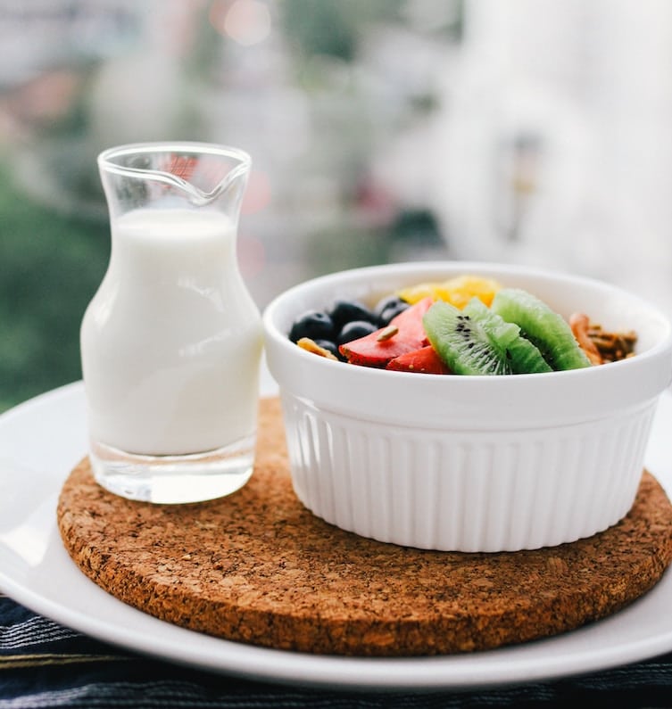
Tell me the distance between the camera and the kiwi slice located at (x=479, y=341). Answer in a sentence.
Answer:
The z-distance from the camera to the kiwi slice located at (x=479, y=341) is 40.4cm.
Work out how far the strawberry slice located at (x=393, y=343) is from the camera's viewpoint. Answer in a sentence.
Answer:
The estimated depth of the strawberry slice located at (x=393, y=343) from the camera is 41.7cm.
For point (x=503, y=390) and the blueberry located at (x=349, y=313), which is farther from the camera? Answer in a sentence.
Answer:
Ranking point (x=503, y=390) and the blueberry located at (x=349, y=313) by depth, the farther comes out as the blueberry located at (x=349, y=313).
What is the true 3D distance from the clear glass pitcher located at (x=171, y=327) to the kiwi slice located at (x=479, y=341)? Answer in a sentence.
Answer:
The distance from the clear glass pitcher located at (x=171, y=327) to the kiwi slice located at (x=479, y=341) is 9.4cm.
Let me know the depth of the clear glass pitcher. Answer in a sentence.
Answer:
Seen from the camera, the clear glass pitcher lies at a depth of 42.7cm.
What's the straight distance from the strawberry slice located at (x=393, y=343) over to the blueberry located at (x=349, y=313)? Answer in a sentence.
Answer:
As the crow flies, the strawberry slice located at (x=393, y=343) to the blueberry located at (x=349, y=313) is 3.5cm.
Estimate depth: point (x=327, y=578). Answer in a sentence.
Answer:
The distance between the lens and point (x=327, y=578) is 39.1cm.
